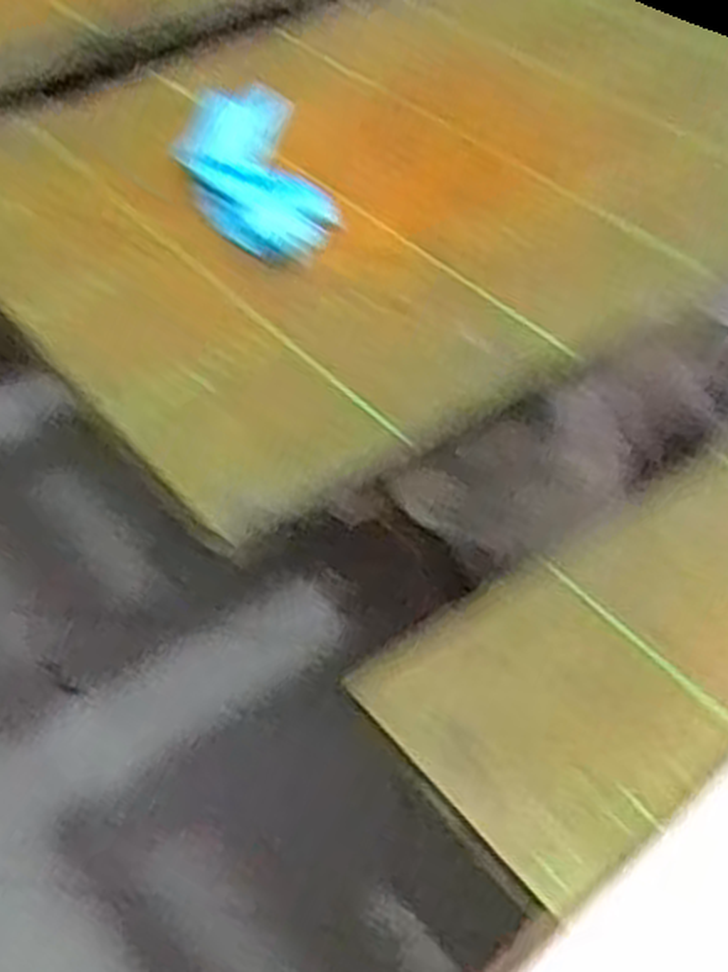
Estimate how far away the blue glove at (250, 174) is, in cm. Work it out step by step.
Edge pixels: (214, 89), (292, 261)
True size ≈ 11.6 cm
Size in pixels = √((292 - 214)² + (261 - 89)²) = 189 px
Focal length ≈ 1150 px
Distance from the camera = focal length × true size / size in pixels = 1150 × 11.6 / 189 = 70.6 cm
